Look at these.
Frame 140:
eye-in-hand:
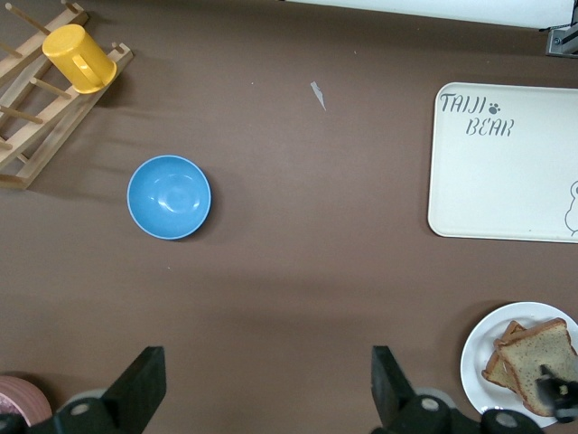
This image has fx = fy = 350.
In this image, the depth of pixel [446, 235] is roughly 60.8 cm.
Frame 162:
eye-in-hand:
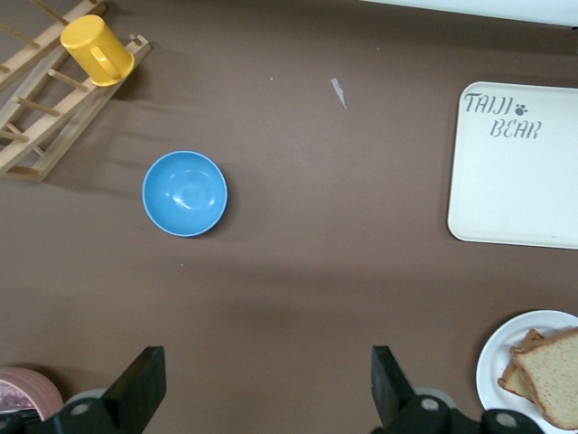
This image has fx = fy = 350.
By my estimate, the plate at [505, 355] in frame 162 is 60.1 cm from the camera.
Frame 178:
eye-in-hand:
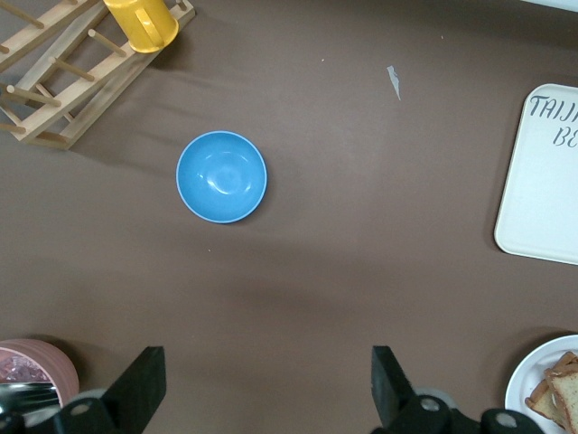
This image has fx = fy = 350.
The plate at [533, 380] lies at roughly 57.7 cm from the camera.
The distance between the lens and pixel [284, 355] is 59.4 cm.
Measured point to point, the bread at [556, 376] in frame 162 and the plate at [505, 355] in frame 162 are 7.3 cm apart.
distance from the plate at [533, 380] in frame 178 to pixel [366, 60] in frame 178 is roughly 58.9 cm
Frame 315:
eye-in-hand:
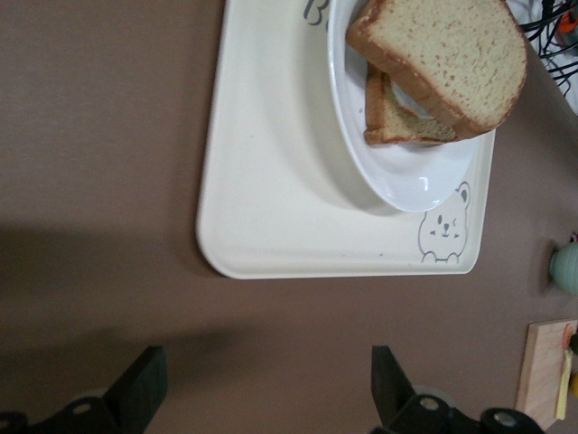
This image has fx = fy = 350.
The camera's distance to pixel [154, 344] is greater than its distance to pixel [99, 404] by 9.1 cm.
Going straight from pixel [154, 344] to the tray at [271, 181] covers 12.3 cm.
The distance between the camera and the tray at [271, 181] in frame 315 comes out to 23.7 cm.
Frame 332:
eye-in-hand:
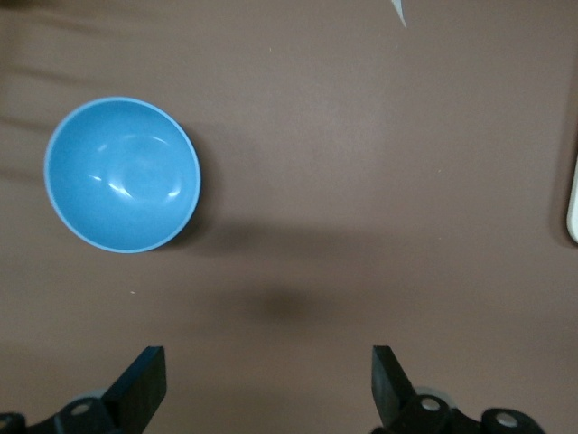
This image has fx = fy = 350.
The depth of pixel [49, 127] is 34.8 cm.
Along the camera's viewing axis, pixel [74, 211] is 31.5 cm out.
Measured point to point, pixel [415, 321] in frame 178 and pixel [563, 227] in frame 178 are 27.6 cm apart.
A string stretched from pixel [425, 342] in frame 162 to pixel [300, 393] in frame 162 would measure 23.8 cm.
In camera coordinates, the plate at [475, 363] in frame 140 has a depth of 61.0 cm.
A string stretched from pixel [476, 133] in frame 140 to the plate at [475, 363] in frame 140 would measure 40.2 cm.
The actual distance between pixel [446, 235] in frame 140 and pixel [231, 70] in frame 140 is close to 47.0 cm.
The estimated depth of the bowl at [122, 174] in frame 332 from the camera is 34.0 cm.
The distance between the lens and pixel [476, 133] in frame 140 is 60.3 cm.
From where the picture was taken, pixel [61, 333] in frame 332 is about 37.6 cm away.
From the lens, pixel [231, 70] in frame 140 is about 60.0 cm away.
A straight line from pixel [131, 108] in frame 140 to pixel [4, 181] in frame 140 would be 23.1 cm long.
